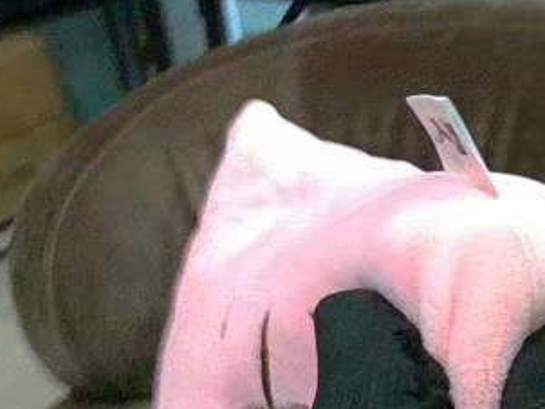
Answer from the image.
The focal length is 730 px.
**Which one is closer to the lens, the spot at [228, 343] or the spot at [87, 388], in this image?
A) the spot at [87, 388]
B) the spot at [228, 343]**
B

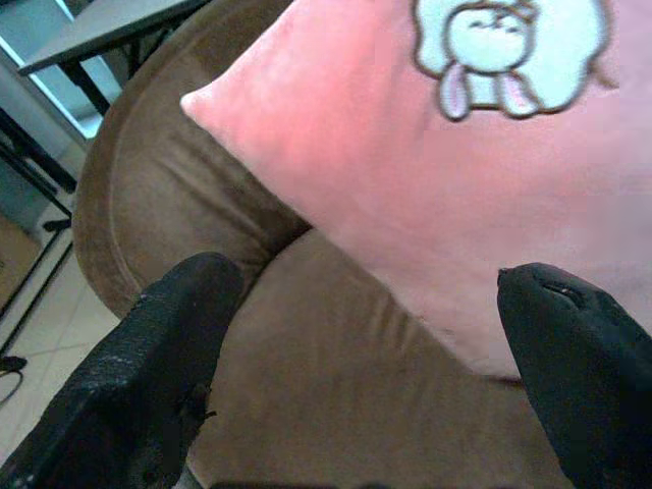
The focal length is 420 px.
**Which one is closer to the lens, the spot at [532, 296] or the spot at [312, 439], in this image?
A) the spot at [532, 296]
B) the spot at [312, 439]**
A

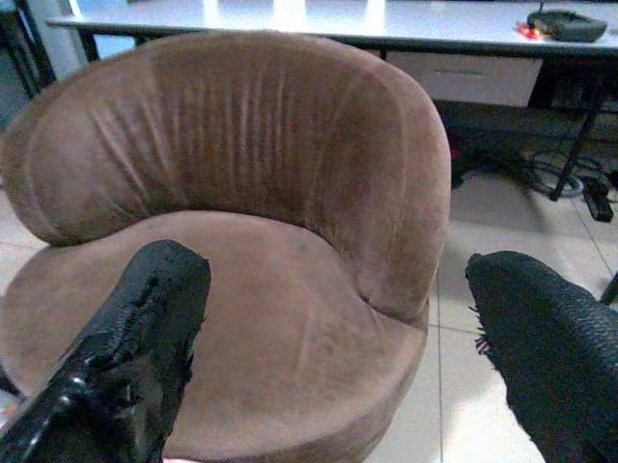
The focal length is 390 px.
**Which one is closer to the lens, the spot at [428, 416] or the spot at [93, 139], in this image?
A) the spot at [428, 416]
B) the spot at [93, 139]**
B

